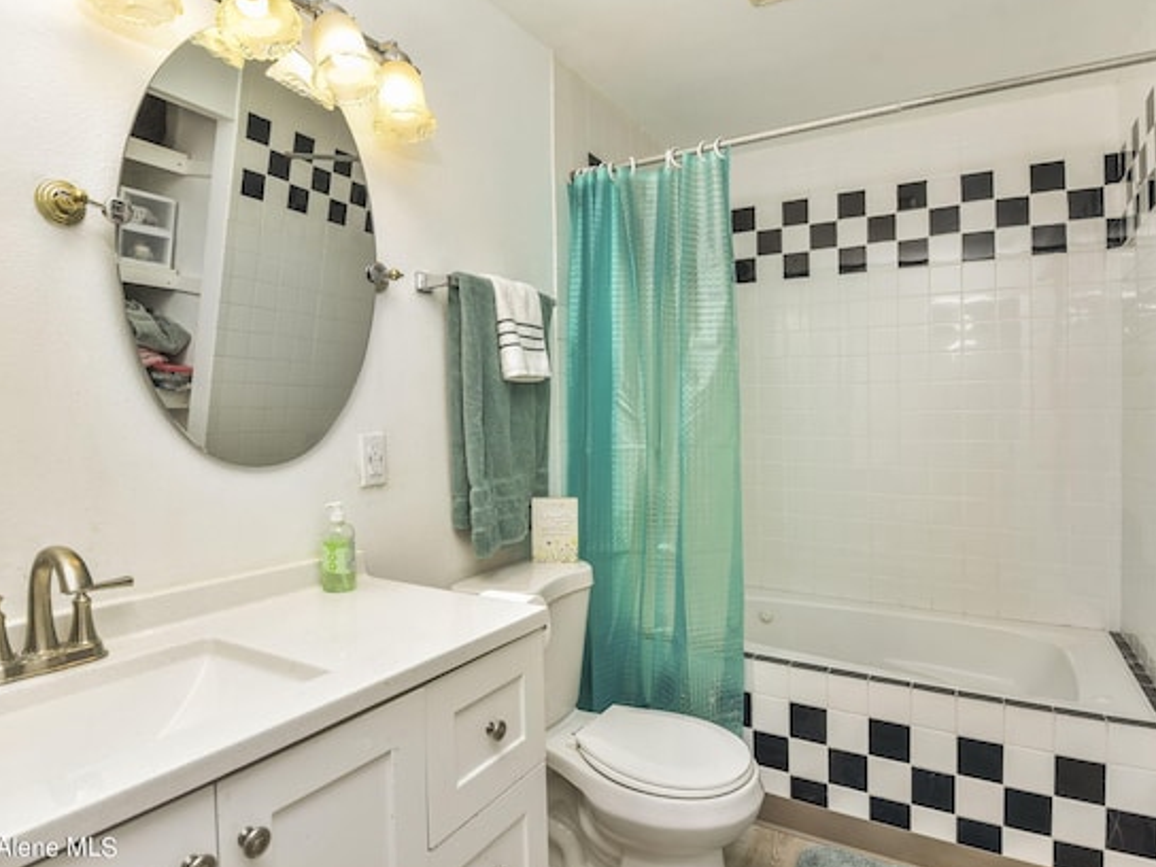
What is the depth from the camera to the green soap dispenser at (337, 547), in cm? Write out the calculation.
Edge pixels: (334, 502), (338, 592)
True span parallel to the image plane: about 17.1 cm
Apparent span = sqrt((338 - 334)^2 + (592 - 502)^2) = 90 px
Focal length: about 670 px
Distance from the camera = focal length * true span / apparent span = 670 * 17.1 / 90 = 127.3 cm
